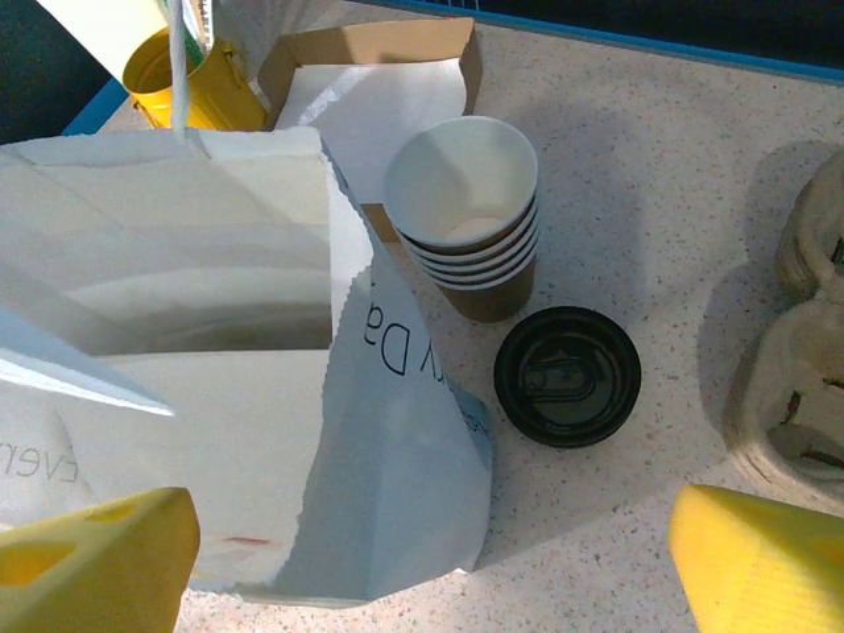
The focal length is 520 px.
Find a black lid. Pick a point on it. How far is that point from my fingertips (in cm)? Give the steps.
Where the fingertips would meet: at (431, 513), depth ≈ 9.3 cm
Black lid: at (567, 363), depth ≈ 34.2 cm
Ahead = object depth - fingertip depth = 34.2 - 9.3 = 24.9 cm
Right of the fingertips ≈ 9.4 cm
Down from the fingertips ≈ -0.7 cm
Distance = √(ahead² + right² + down²) = √(24.9² + 9.4² + (-0.7)²) = 26.6 cm
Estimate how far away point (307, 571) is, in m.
0.12
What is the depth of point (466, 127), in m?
0.30
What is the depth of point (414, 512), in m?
0.19
